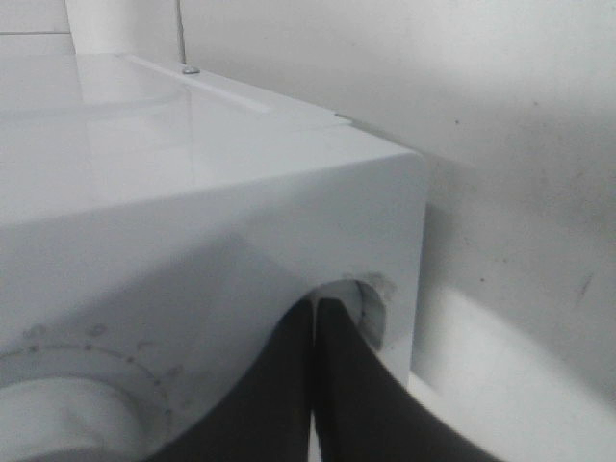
What's the depth of the surface at 326,422 in this frame?
=> 0.087 m
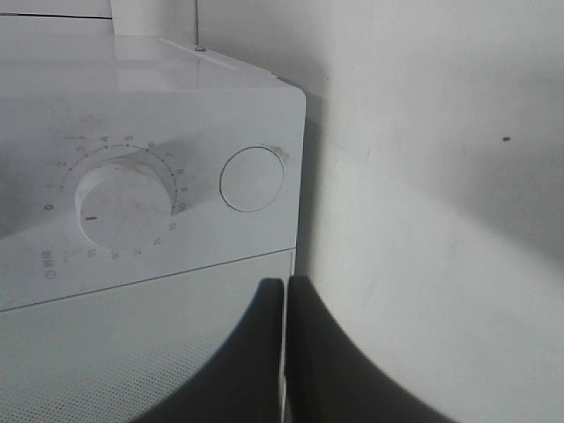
What's the depth of the surface at 337,182 in this frame?
=> 0.235 m
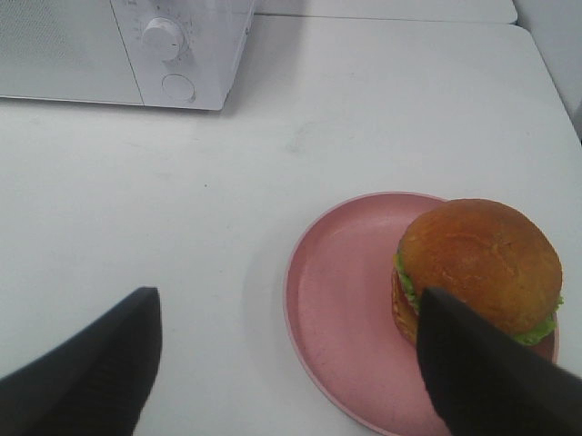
What's the depth of the surface at 365,91 in this frame?
=> 0.569 m
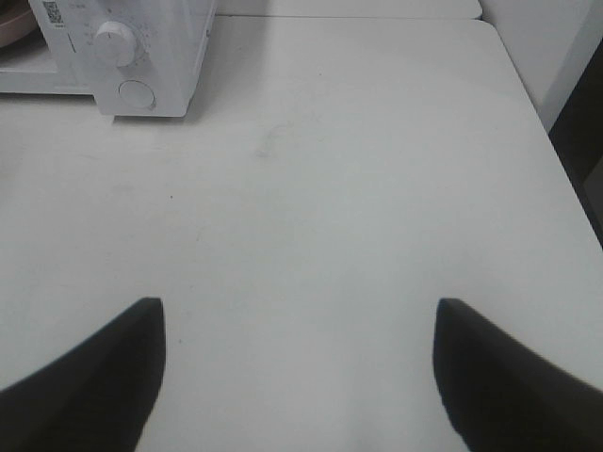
What's the depth of the surface at 203,142 in this frame?
=> 0.512 m
